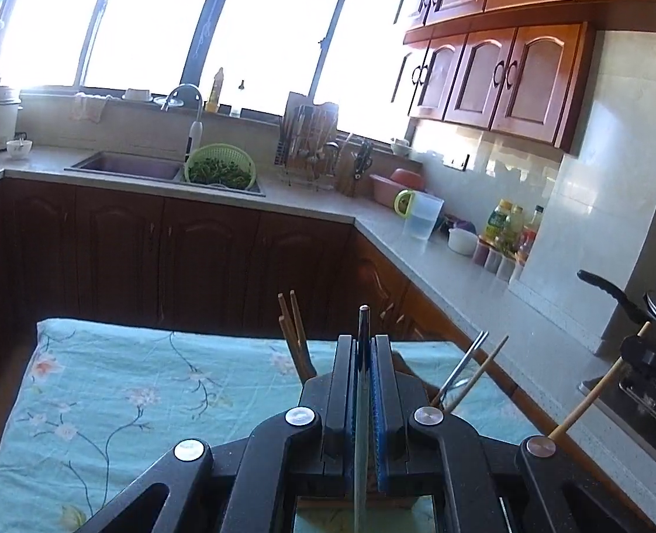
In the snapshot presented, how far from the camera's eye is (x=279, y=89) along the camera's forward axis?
1.845 metres

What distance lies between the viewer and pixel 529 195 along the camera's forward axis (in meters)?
1.281

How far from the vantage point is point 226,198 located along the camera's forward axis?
124.0 centimetres

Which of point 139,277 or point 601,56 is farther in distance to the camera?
point 139,277

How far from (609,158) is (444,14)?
1.016 metres

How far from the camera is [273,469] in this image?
63mm

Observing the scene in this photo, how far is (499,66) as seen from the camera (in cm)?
113.5

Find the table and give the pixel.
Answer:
(124,398)

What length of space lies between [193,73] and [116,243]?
102.9 centimetres

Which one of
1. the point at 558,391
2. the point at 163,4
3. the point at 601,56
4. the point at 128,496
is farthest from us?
the point at 163,4

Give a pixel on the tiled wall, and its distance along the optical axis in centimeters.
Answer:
(609,182), 75.8 centimeters

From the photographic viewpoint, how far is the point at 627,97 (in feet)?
2.209

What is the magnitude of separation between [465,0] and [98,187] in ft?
5.151

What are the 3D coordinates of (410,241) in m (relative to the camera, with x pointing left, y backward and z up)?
(-0.302, -1.325, 0.090)

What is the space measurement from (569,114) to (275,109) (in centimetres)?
149.3

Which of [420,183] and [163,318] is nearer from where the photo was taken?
[163,318]

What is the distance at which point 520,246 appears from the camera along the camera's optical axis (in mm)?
1183

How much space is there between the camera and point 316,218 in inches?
53.86

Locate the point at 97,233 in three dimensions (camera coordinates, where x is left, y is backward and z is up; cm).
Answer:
(81.5, -111.0, 10.7)

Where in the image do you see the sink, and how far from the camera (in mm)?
(135, 163), 1456 mm
